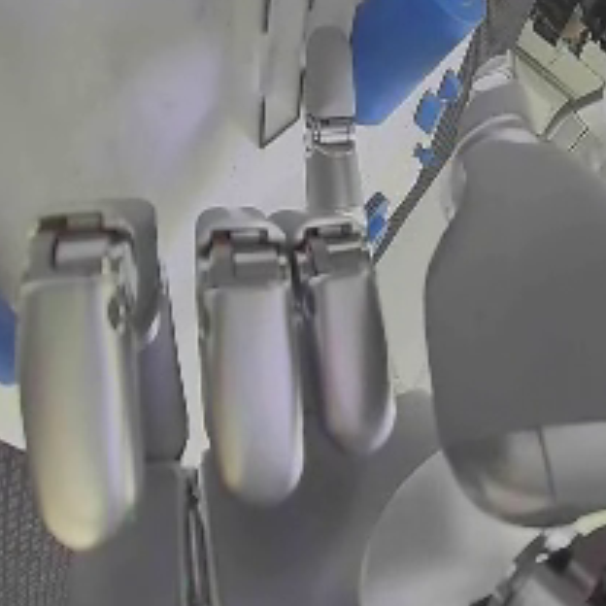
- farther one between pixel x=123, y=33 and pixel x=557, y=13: pixel x=557, y=13
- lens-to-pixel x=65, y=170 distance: 0.09 m
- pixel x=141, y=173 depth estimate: 0.11 m
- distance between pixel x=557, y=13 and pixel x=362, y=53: 1.99 m
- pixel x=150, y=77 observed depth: 0.09 m
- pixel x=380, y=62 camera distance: 0.11 m
